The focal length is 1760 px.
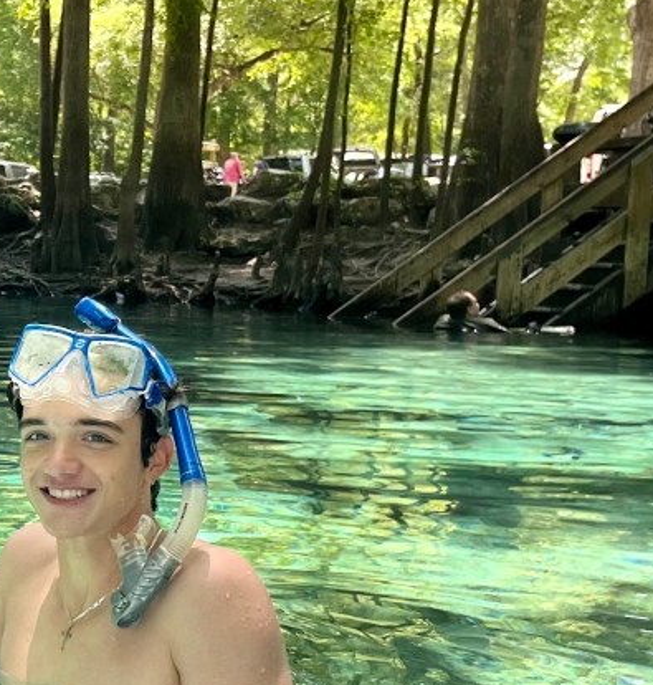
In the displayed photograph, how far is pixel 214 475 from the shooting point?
828 centimetres

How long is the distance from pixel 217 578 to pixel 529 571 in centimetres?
319

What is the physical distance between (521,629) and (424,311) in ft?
43.0

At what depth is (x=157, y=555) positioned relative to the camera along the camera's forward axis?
3.43 m

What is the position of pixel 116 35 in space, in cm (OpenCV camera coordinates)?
(-486, -710, 4062)

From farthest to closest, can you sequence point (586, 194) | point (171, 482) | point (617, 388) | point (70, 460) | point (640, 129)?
point (640, 129) > point (586, 194) > point (617, 388) > point (171, 482) > point (70, 460)

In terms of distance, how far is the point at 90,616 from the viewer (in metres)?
3.67

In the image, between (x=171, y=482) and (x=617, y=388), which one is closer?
(x=171, y=482)

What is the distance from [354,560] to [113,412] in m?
3.17

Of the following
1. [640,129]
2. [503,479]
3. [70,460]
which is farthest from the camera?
[640,129]

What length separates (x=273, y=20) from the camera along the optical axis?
3673cm

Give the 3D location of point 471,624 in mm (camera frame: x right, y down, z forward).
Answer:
(459, 894, 5608)

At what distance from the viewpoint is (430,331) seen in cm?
1848

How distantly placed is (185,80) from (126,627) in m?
19.9

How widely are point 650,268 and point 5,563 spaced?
15.3m

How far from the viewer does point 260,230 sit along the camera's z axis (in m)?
25.4

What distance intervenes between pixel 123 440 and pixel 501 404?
8525mm

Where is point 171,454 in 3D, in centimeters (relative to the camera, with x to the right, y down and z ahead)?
(-33, 24, 372)

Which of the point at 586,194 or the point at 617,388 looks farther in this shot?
the point at 586,194

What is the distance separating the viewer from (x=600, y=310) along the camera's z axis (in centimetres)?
1873

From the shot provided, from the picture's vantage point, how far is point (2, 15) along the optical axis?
48.2 meters

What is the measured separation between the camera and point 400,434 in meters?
10.2

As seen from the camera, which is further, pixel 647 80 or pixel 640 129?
pixel 647 80
